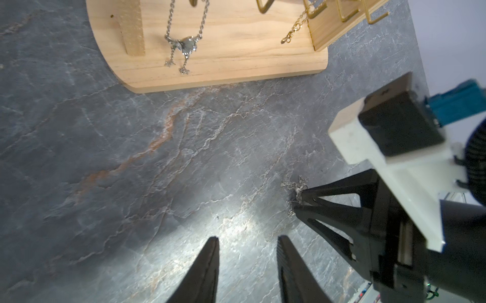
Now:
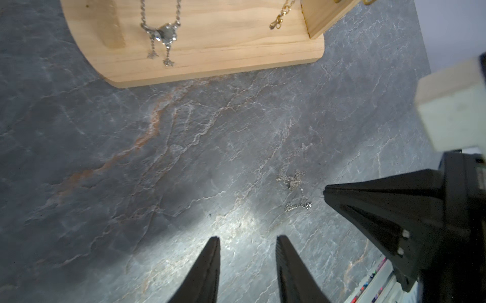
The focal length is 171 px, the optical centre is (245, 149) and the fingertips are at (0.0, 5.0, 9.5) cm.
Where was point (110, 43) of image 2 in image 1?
[132, 51]
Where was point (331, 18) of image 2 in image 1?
[336, 33]
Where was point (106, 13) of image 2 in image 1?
[133, 25]
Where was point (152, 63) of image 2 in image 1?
[169, 71]
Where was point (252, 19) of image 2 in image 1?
[261, 31]
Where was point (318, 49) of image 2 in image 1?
[322, 61]
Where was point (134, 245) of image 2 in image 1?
[145, 245]
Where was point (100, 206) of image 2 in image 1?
[115, 206]
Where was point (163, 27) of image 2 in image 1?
[185, 39]
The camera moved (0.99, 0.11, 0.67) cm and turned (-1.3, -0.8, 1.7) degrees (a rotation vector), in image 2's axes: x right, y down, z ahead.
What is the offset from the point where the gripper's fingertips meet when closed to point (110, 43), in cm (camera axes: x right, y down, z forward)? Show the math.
Match in image 1: (132, 51)
Lens distortion: small
With the camera's turn undone = (132, 51) rotated by (1.3, 0.8, -1.7) degrees = (131, 50)
Shift in x = 131 - 110 = 21 px
Pixels from centre = 131 - 245 = -114 px
Depth = (focal length * move right - pixels from centre * move ahead) / shift = (171 * 0.99 - (-114) * 0.67) / 21 = (169.29 - (-76.38)) / 21 = 245.67 / 21 = 11.7 cm
Right of the camera: about -9.3 cm
Down from the camera: about -6.9 cm
Offset = (right, down, depth) - fingertips = (-9.3, -6.9, 11.7) - (0.0, 5.0, 9.5) = (-9.3, -11.9, 2.2) cm
Would closing now pinch that exact spot? no
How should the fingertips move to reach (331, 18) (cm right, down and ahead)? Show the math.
Match in image 1: (336, 33)
Lens distortion: small
With the camera's turn undone = (336, 33) rotated by (1.3, 0.8, -1.7) degrees = (337, 24)
Shift in x = 337 - 331 = 6 px, too small to triangulate
Estimated depth: about 18.6 cm
Right of the camera: about 9.4 cm
Down from the camera: about -13.4 cm
Offset = (right, down, depth) - fingertips = (9.4, -13.4, 18.6) - (0.0, 5.0, 9.5) = (9.4, -18.4, 9.1) cm
Would closing now pinch that exact spot? no
